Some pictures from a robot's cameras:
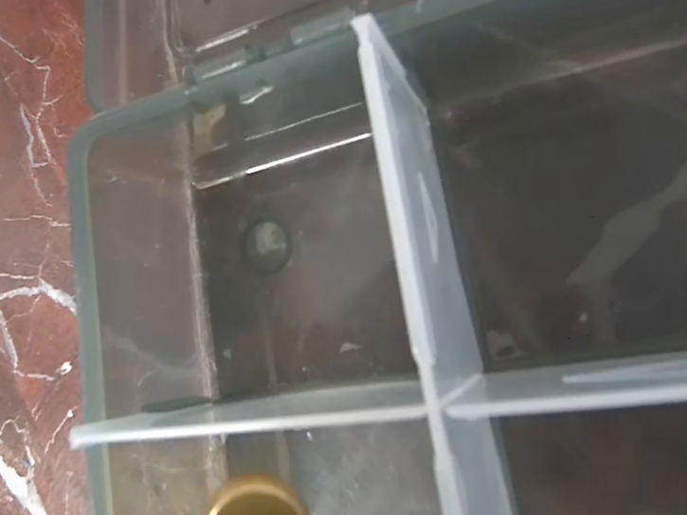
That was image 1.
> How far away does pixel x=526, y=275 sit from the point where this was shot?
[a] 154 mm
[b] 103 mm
[a]
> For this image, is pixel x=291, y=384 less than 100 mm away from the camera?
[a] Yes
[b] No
[b]
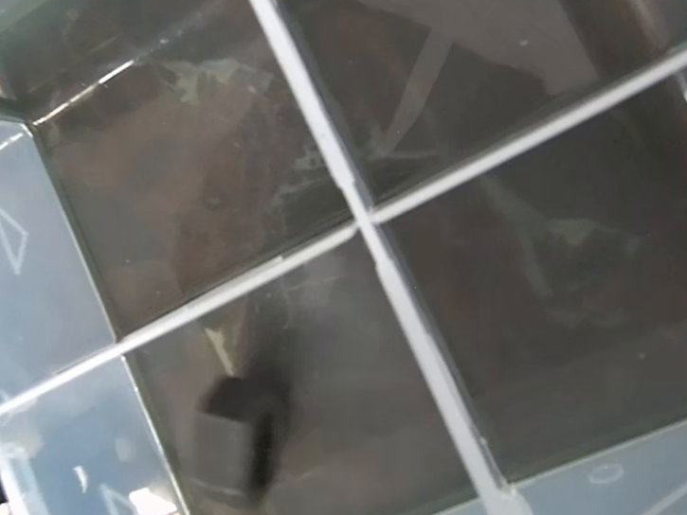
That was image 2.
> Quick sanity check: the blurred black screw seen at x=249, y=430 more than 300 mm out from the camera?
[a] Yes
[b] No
[b]
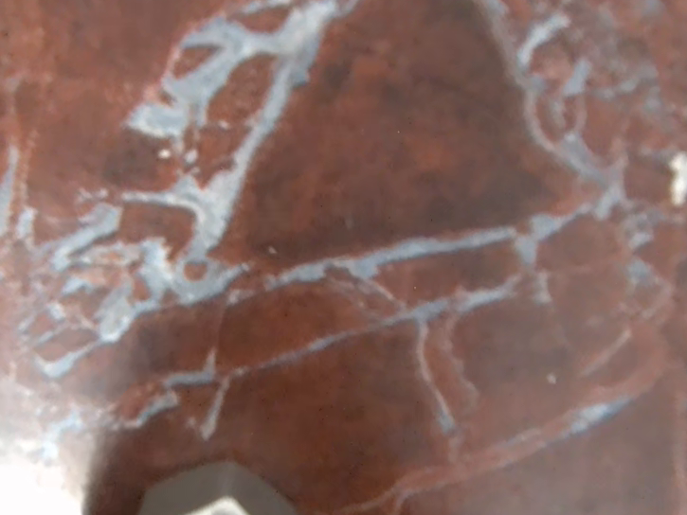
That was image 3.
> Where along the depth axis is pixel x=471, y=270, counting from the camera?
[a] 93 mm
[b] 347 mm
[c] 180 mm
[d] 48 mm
[a]
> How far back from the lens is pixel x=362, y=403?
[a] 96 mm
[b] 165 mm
[a]
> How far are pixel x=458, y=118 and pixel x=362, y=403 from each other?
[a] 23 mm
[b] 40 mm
[b]
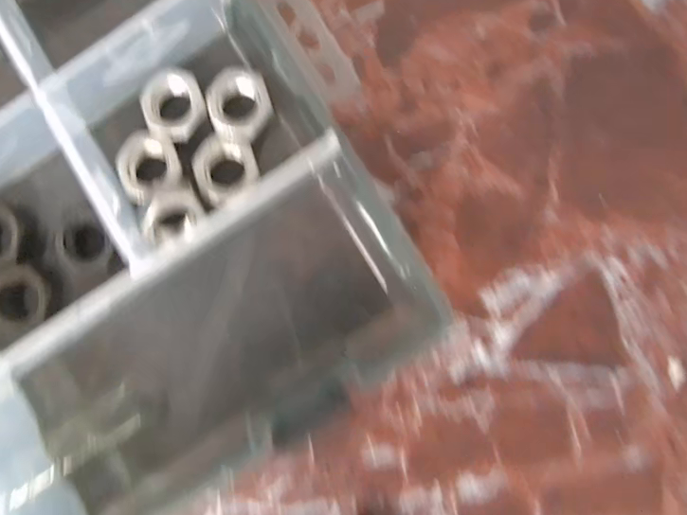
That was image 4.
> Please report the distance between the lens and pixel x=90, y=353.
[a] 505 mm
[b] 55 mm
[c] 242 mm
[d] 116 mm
[c]
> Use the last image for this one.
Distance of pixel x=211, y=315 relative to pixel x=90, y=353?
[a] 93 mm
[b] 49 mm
[b]
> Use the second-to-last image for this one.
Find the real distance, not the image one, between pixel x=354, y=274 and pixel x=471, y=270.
16 mm
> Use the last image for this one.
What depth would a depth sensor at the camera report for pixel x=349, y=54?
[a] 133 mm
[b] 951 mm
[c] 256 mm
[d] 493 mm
[c]
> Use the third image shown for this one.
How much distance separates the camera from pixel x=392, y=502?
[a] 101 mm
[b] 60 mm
[a]
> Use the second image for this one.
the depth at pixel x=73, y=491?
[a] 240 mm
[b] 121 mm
[b]
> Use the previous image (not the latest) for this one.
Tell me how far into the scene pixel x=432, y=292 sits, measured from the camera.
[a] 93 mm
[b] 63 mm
[a]
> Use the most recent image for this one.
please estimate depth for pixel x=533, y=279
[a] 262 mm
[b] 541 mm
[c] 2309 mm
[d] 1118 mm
[a]
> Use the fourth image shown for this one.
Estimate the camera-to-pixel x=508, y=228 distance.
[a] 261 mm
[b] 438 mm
[a]
